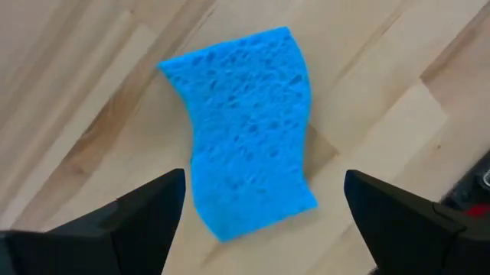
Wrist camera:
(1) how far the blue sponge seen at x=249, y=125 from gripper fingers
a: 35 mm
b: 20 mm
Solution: a
